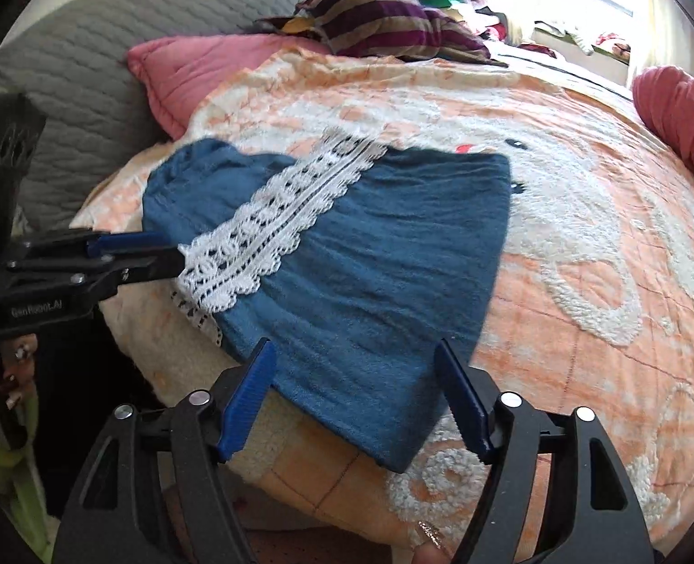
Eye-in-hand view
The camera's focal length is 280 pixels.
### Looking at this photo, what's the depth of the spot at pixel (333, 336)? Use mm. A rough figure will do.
135

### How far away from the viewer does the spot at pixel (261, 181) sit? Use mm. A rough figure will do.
240

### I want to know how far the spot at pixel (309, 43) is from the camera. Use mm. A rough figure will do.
541

